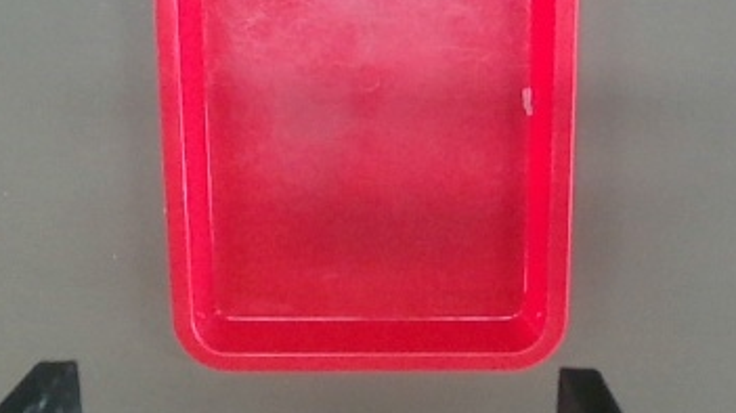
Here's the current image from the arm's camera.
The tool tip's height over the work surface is 15 inches.
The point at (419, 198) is 0 inches above the work surface.
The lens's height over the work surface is 21 inches.
